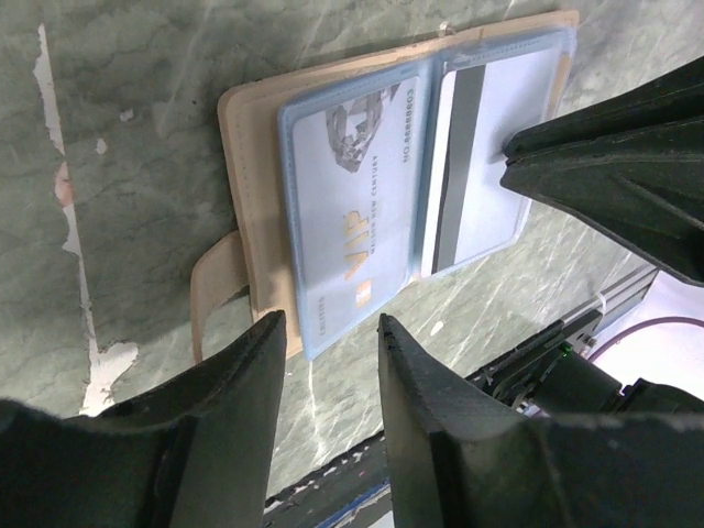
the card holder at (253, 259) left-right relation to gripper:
left
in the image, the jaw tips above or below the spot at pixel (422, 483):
above
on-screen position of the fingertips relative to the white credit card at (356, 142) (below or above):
below
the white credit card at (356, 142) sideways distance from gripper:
8 millimeters right
